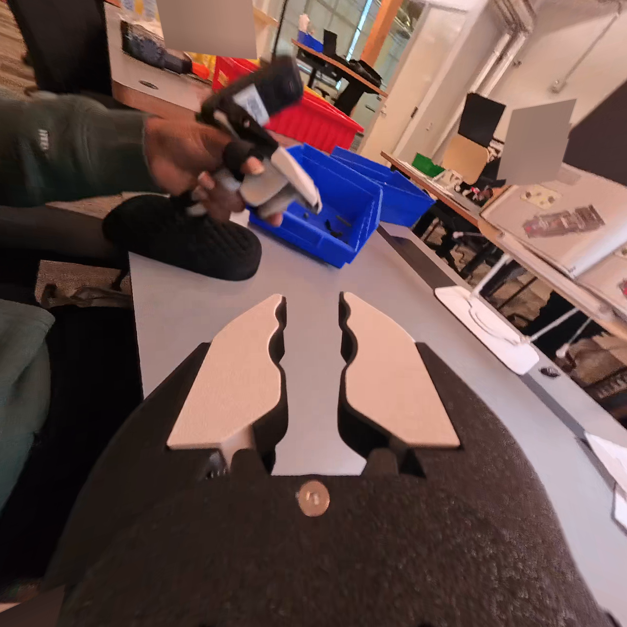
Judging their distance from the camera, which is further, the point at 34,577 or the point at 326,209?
the point at 326,209

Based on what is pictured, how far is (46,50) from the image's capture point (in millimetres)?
643

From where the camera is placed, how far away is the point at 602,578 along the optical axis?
260 mm

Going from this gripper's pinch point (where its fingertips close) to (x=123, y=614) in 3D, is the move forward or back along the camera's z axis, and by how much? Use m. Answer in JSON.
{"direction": "back", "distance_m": 0.107}

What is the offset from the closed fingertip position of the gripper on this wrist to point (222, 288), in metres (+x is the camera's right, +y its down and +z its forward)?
(-0.112, -0.022, 0.181)

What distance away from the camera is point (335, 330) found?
35.6 cm

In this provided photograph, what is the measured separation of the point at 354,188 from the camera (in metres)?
0.64

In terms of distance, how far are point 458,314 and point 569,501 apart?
319 mm

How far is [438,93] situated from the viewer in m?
4.29

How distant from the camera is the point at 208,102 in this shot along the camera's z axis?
276 millimetres

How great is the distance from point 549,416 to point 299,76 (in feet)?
1.95

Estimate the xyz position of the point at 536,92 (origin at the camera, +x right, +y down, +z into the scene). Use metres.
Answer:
(3.134, -3.107, 3.705)

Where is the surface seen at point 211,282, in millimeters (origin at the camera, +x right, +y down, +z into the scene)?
(-126, -38, 323)

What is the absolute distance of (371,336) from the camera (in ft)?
0.32

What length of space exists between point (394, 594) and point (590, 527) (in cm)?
44.8

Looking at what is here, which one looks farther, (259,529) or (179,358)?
(179,358)

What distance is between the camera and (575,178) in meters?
0.42

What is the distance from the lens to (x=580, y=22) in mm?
3307

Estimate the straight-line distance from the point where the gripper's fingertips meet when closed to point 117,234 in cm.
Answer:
28.3

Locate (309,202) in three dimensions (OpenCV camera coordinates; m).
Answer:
(-0.004, -0.108, 0.257)

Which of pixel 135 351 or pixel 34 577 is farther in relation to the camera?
pixel 135 351

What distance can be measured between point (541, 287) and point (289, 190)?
4715 mm

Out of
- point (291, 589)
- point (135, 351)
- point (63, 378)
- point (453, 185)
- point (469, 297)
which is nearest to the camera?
point (291, 589)

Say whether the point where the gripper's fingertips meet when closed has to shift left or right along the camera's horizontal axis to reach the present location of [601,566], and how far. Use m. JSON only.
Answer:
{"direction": "right", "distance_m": 0.294}

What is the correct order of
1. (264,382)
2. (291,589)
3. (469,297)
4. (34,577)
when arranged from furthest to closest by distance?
1. (469,297)
2. (34,577)
3. (264,382)
4. (291,589)

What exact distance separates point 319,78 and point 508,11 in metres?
2.57

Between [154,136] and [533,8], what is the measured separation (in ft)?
20.35
